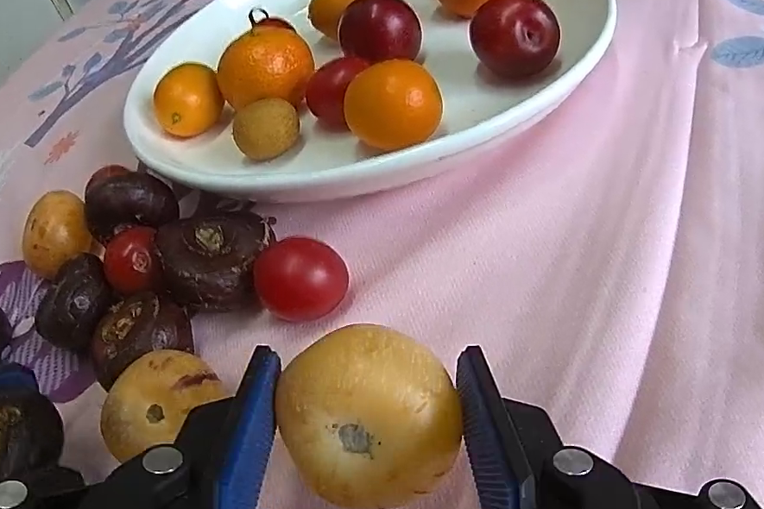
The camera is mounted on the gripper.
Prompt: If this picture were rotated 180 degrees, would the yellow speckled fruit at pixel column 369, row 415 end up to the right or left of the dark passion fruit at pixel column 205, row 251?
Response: left

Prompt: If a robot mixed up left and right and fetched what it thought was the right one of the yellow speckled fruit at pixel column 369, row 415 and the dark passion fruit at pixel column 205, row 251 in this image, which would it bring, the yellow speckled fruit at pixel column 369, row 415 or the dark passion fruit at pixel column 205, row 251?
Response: the dark passion fruit

